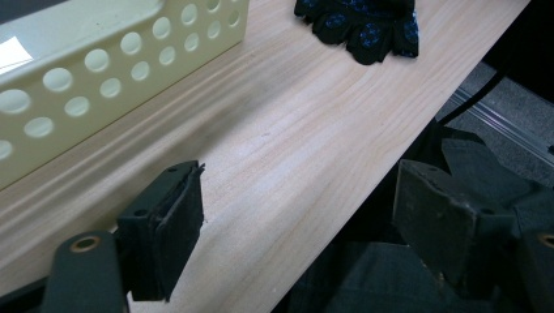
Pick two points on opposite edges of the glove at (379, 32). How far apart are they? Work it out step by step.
Physical size ≈ 7.3 cm
Edge pixels: (312, 32), (417, 32)
Apparent size = 417 − 312 = 105 px
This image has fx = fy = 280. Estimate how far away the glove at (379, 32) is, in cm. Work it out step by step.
Depth = focal length × physical size / apparent size = 280 × 7.3 / 105 = 19.5 cm
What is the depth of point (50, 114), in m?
0.107
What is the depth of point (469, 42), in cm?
22.2
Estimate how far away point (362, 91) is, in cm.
17.6
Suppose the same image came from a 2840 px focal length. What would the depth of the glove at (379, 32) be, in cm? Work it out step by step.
Depth = focal length × physical size / apparent size = 2840 × 7.3 / 105 = 197.4 cm
